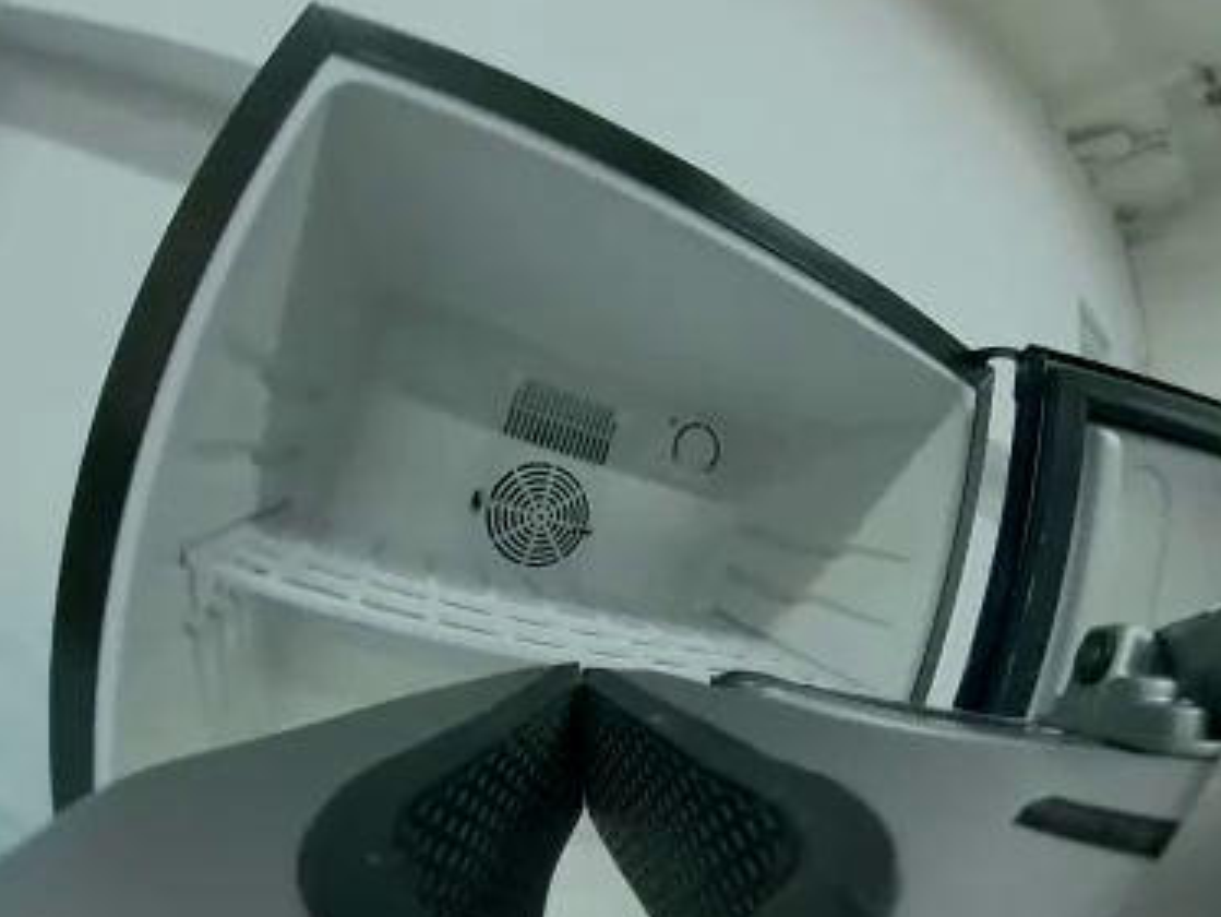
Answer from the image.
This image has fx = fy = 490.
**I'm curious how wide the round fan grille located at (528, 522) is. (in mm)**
76 millimetres

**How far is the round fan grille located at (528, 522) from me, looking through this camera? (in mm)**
360 millimetres

